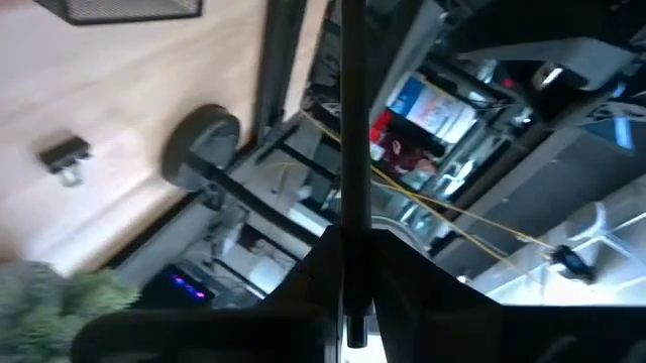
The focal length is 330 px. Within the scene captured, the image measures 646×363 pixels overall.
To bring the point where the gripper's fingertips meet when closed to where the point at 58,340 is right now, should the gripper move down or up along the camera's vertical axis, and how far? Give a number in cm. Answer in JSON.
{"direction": "down", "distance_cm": 10.8}

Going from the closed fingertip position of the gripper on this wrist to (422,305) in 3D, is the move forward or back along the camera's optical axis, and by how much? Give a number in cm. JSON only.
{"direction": "back", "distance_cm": 5.0}

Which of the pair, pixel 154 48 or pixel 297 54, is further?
pixel 297 54

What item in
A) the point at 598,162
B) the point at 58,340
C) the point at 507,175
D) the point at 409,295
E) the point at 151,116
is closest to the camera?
the point at 409,295

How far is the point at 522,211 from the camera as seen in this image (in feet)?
11.978

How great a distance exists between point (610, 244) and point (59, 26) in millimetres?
3707

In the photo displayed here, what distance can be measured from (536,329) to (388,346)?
51 millimetres

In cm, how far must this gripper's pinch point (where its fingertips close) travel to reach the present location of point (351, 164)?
3.6

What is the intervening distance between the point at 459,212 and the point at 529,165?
97.1cm

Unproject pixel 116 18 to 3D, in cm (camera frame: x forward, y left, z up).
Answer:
(20.3, 13.4, 10.3)

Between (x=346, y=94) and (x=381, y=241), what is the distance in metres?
0.072

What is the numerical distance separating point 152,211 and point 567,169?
3.809 metres

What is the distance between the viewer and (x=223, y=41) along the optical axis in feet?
1.265

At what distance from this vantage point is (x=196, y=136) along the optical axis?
407 mm

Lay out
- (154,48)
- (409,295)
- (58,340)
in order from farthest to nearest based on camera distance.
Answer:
(154,48), (58,340), (409,295)

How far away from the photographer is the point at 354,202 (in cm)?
13.1

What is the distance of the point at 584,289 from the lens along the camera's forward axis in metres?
2.968

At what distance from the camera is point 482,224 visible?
3.988m

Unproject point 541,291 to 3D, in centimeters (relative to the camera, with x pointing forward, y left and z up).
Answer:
(342.9, -224.0, -115.9)

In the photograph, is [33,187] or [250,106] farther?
[250,106]

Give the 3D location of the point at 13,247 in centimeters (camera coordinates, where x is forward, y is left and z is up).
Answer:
(29.1, 28.4, -5.9)

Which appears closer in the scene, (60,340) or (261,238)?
(60,340)

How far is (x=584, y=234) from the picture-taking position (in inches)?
84.63

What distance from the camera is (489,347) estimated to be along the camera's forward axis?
0.039 metres

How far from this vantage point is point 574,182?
3.245 m

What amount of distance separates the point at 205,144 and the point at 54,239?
0.617 feet

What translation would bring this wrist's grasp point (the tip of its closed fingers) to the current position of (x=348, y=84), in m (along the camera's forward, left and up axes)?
(0.030, 0.002, 0.060)
